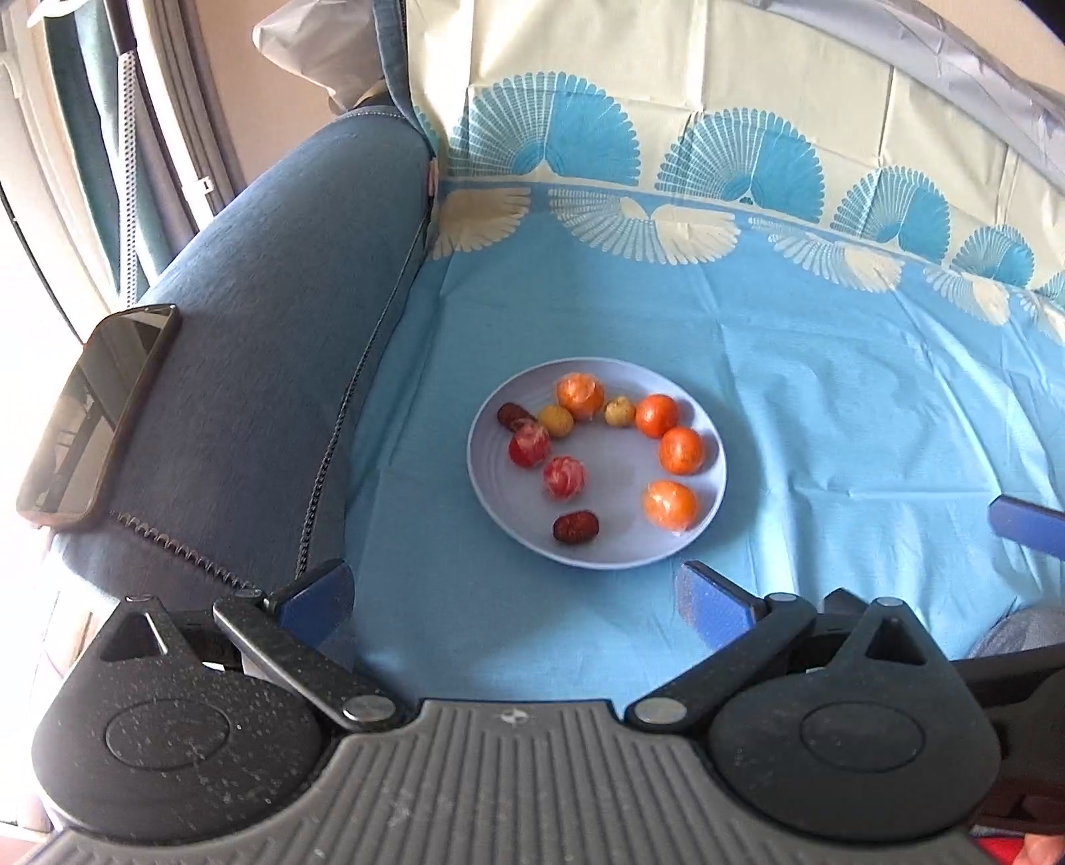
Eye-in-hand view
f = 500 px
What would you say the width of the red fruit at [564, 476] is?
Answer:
~0.030 m
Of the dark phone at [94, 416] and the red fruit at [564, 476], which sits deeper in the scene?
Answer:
the red fruit
